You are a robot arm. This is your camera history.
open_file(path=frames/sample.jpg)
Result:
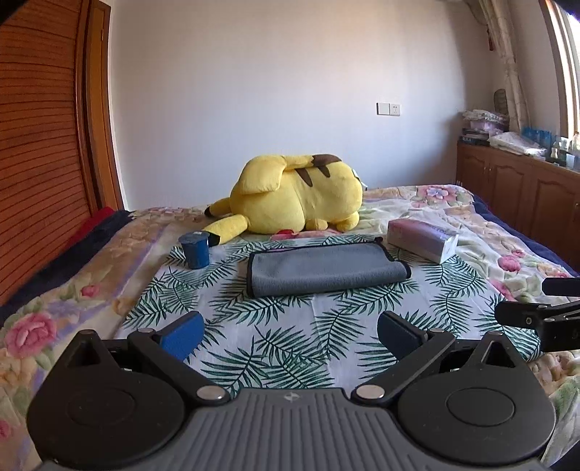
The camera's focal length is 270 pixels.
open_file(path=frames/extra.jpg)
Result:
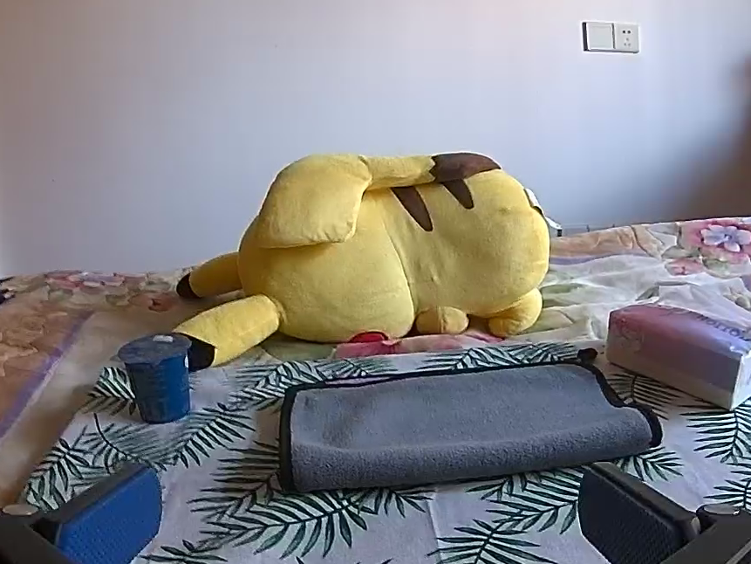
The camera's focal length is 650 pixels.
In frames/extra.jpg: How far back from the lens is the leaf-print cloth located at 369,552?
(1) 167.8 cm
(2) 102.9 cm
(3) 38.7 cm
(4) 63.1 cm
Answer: 3
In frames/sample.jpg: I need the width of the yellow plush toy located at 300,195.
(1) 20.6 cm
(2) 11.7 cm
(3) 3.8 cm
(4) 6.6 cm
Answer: 1
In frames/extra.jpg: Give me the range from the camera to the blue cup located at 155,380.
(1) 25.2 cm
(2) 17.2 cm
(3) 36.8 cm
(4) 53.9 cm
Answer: 4
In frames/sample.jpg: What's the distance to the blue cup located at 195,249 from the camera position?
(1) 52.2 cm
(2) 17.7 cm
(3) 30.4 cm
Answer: 1
